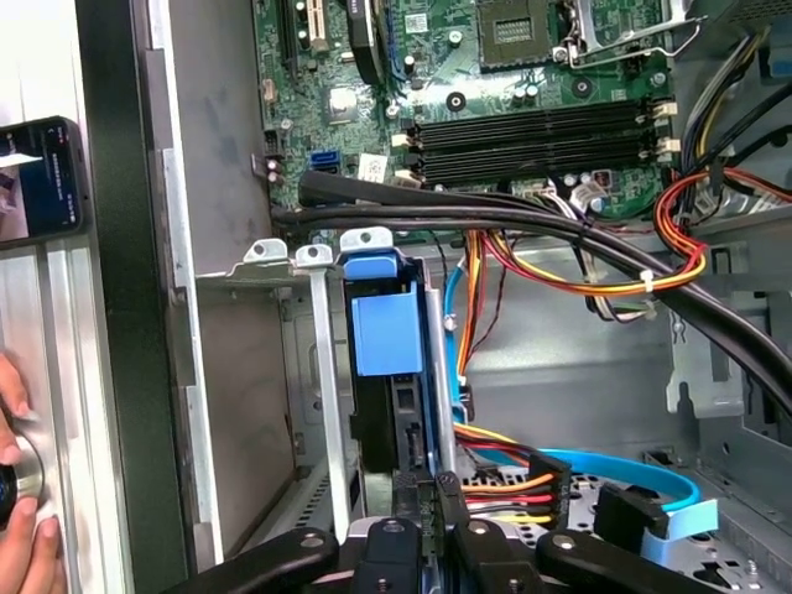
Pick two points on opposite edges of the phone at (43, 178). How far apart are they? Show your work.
True size ≈ 8.0 cm
Endpoints: (43, 119), (43, 240)
Apparent size = 240 − 119 = 121 px
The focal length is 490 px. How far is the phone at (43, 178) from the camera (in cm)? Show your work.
Depth = focal length × true size / apparent size = 490 × 8.0 / 121 = 32.4 cm
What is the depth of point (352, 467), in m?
0.167
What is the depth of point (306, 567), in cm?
9.7
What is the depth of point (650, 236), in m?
0.288
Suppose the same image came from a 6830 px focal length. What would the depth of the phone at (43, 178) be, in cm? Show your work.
Depth = focal length × true size / apparent size = 6830 × 8.0 / 121 = 451.6 cm
